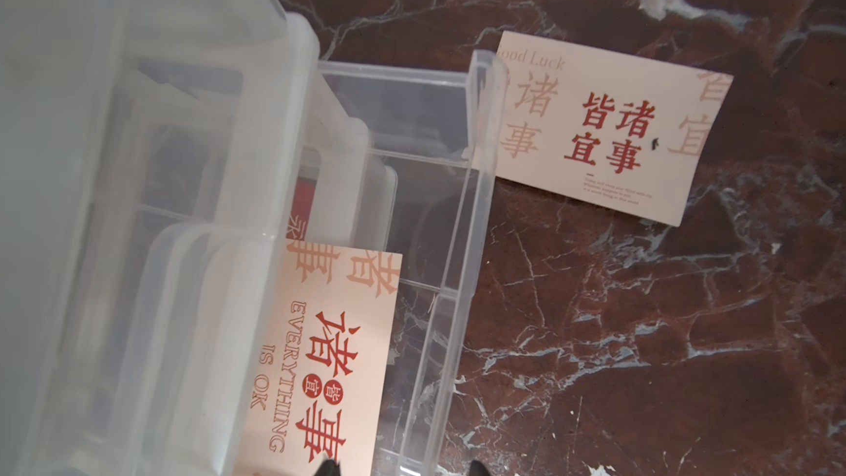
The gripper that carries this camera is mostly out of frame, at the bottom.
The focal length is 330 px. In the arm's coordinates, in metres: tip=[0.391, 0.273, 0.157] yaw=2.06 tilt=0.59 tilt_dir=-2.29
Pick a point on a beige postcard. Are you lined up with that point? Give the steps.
Beige postcard: at (610, 117)
Where the gripper would land: (449, 380)
Offset right in the picture ~ 0.109 m
Offset up in the picture ~ 0.169 m
Picture right, in the arm's axes = (cos(yaw), sin(yaw)) = (cos(2.06), sin(2.06)) = (-0.470, 0.883)
Picture up, in the arm's axes = (-sin(yaw), cos(yaw)) = (-0.883, -0.470)
Move = offset right * picture right + offset up * picture up = 0.109 * (-0.470, 0.883) + 0.169 * (-0.883, -0.470) = (-0.200, 0.017) m
Target = tip + move = (0.391, 0.273) + (-0.200, 0.017) = (0.191, 0.290) m
Distance to move = sqrt((-0.200)**2 + 0.017**2) = 0.201 m
Lined up (within 0.02 m)? 0.201 >= 0.02, so no
